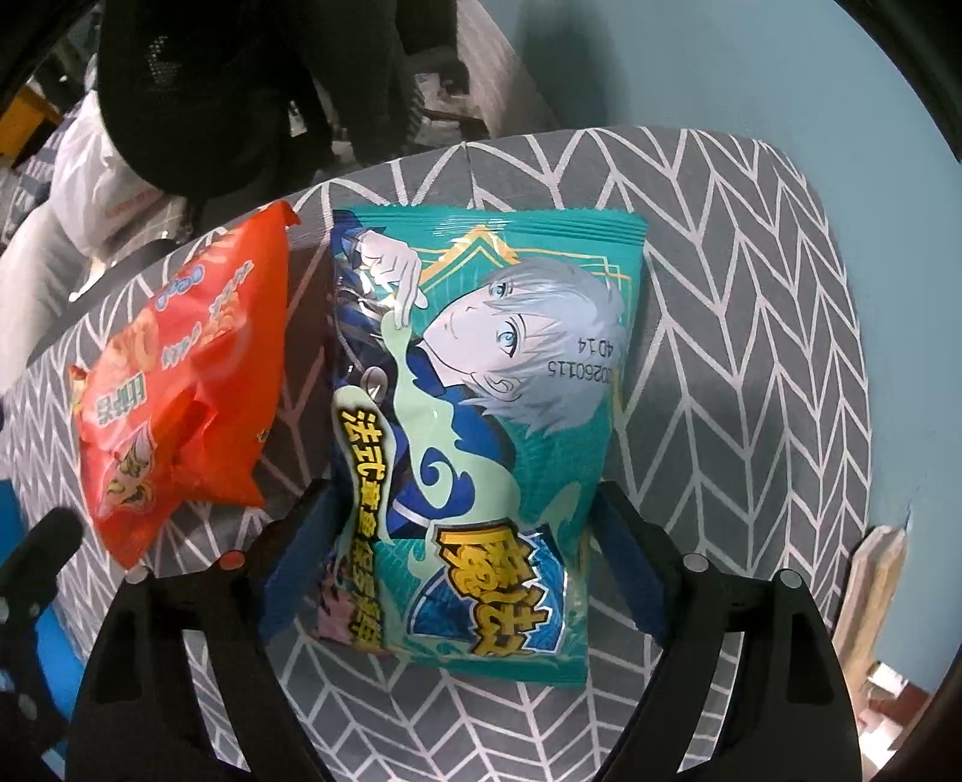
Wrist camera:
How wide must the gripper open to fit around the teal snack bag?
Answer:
Approximately 7.6 cm.
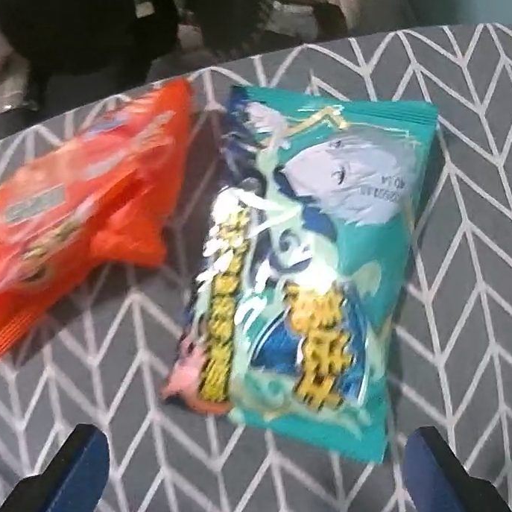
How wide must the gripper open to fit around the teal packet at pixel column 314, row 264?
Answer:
Approximately 8.7 cm.
